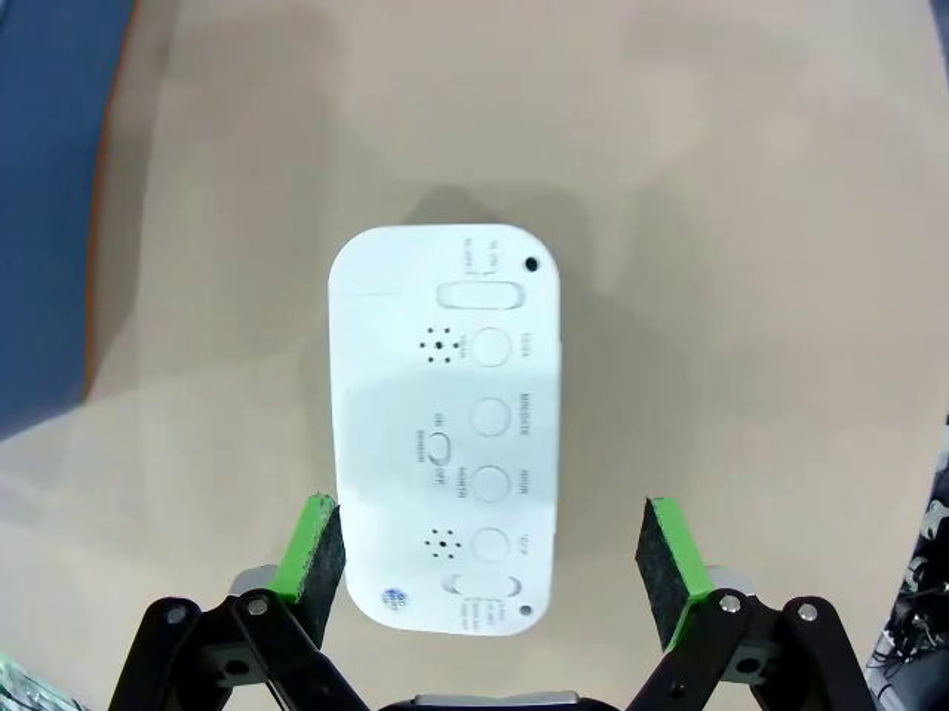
* **distance the tan table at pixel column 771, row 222 to the white digital clock at pixel column 445, row 428:** 14.9 centimetres
* **the white digital clock width across:** 7.1 centimetres
* **the tan table z-depth:** 18.5 centimetres
* **the white digital clock camera depth:** 16.1 centimetres
